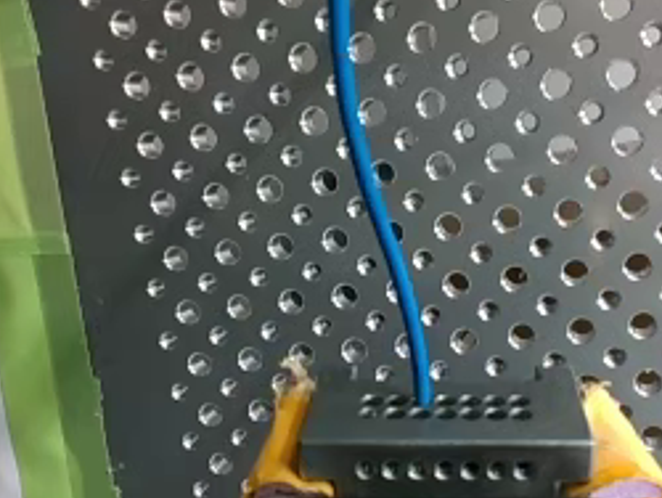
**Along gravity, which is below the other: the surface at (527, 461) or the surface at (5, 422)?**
the surface at (5, 422)

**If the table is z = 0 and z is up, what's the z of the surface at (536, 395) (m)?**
0.149m

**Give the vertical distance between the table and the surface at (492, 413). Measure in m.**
0.154m

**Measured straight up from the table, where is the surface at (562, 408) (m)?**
0.152m

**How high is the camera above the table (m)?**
0.262m

